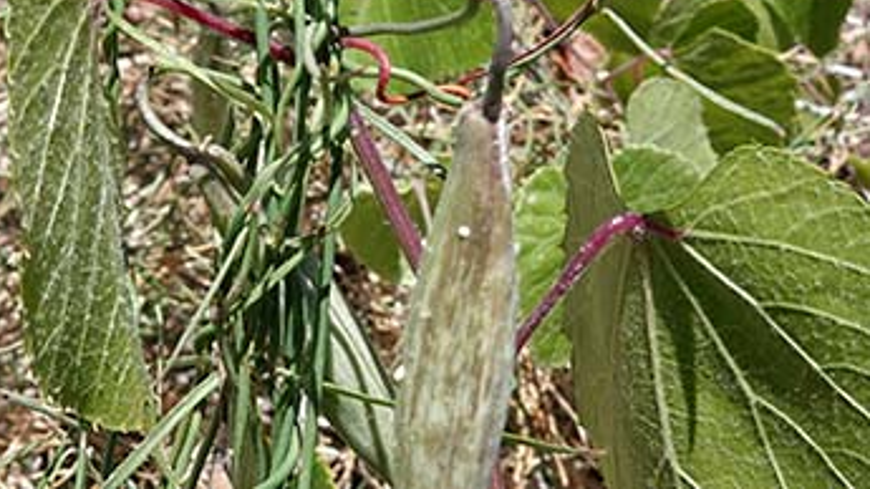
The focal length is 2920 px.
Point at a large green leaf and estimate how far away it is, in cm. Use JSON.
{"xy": [69, 190], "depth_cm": 48.3}
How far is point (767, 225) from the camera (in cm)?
52.7
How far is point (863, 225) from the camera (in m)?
0.520
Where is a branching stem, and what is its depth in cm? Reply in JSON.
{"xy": [586, 260], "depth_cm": 52.9}
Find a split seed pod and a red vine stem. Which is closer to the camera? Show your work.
Split seed pod: pixel (462, 326), depth: about 45.3 cm
Red vine stem: pixel (253, 36), depth: about 53.2 cm
Comparison: 45.3 < 53.2
Closer to the camera: split seed pod
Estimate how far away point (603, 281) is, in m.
0.546
